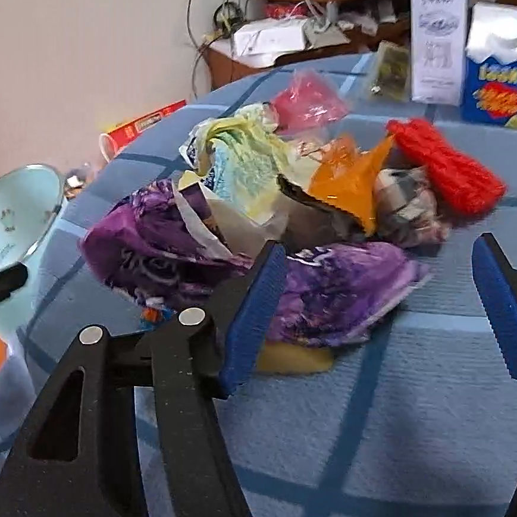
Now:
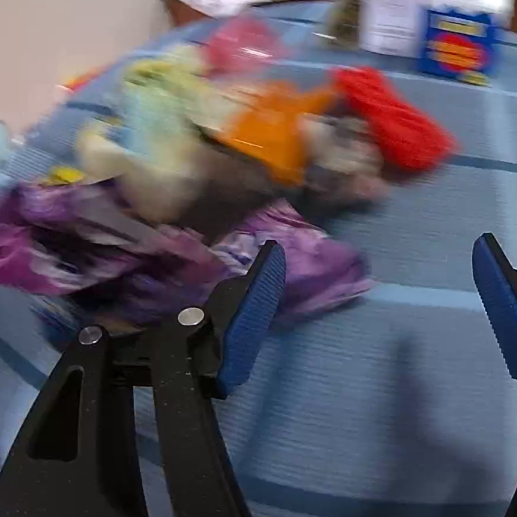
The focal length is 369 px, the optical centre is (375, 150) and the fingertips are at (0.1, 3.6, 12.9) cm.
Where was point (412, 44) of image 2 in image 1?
[457, 93]
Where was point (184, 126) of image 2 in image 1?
[267, 179]
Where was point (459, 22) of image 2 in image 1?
[500, 71]
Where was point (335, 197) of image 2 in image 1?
[401, 240]
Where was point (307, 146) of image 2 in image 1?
[374, 195]
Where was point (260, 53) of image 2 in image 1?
[320, 109]
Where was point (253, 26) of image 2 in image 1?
[311, 83]
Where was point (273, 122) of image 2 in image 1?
[343, 175]
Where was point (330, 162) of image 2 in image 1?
[399, 211]
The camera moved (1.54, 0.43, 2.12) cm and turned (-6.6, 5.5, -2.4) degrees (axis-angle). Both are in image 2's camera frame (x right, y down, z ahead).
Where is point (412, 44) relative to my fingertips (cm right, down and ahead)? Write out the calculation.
Same point in image 1: (457, 93)
Lens distortion: too large to triangulate
Depth by eye ≈ 35.4 cm
Right of the camera ≈ 3.7 cm
Down from the camera ≈ -10.5 cm
Offset = (right, down, depth) - fingertips = (3.7, -10.5, 35.4) - (0.1, 3.6, 12.9) = (3.6, -14.1, 22.5) cm
Between the fingers? no
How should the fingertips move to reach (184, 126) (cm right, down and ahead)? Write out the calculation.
Same point in image 1: (267, 179)
Lens distortion: too large to triangulate
Depth by eye ≈ 13.8 cm
Right of the camera ≈ -7.9 cm
Down from the camera ≈ -1.0 cm
Offset = (right, down, depth) - fingertips = (-7.9, -1.0, 13.8) - (0.1, 3.6, 12.9) = (-8.0, -4.6, 0.9) cm
Between the fingers? no
